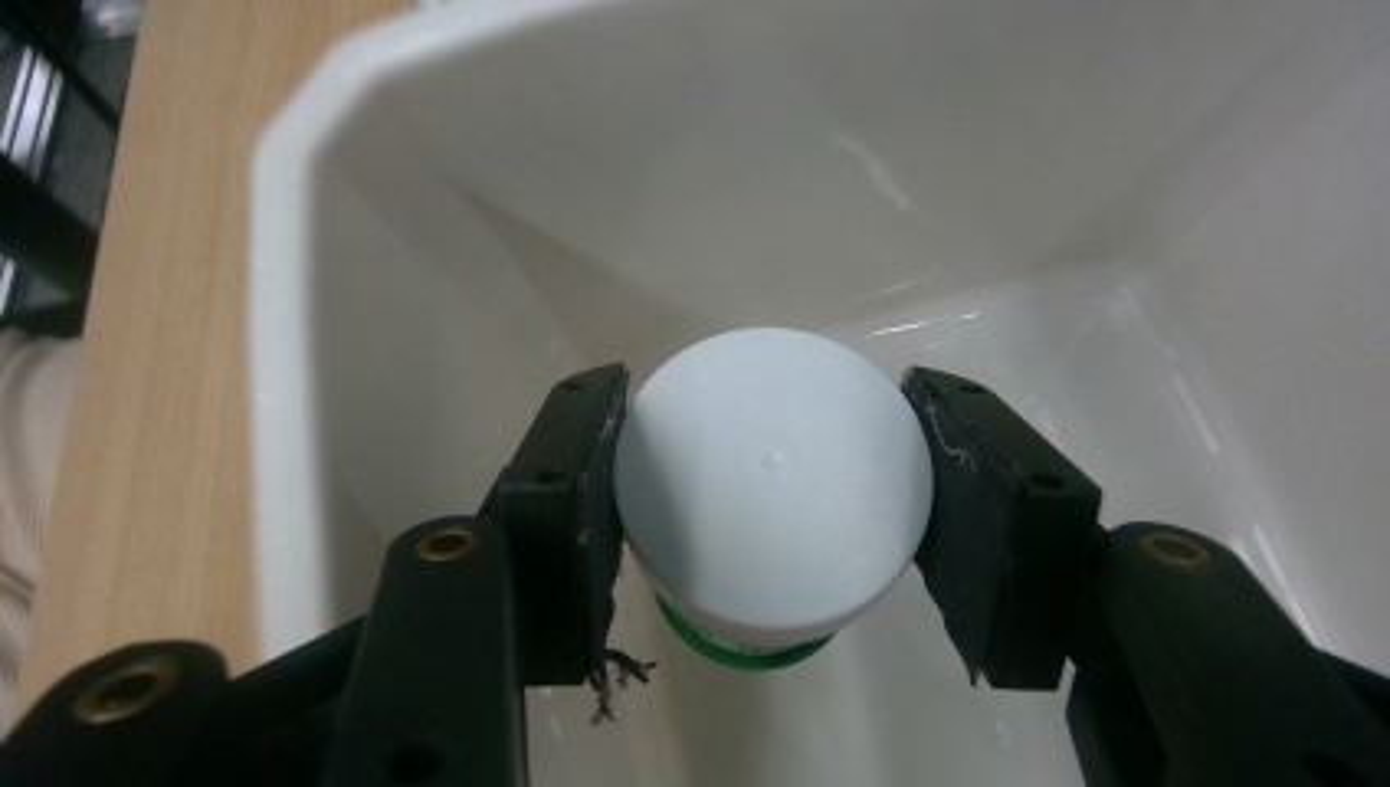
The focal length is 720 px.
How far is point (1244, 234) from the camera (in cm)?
16.1
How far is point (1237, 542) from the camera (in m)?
0.18
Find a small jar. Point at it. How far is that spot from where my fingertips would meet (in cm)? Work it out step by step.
Where the fingertips would meet: pixel (750, 434), depth ≈ 11.2 cm
Small jar: pixel (772, 477), depth ≈ 8.9 cm
Ahead = object depth - fingertip depth = 8.9 - 11.2 = -2.3 cm
Right of the fingertips ≈ 0.1 cm
Down from the fingertips ≈ 0.4 cm
Total distance = √(ahead² + right² + down²) = √((-2.3)² + 0.1² + 0.4²) = 2.3 cm
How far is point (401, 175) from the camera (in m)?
0.10
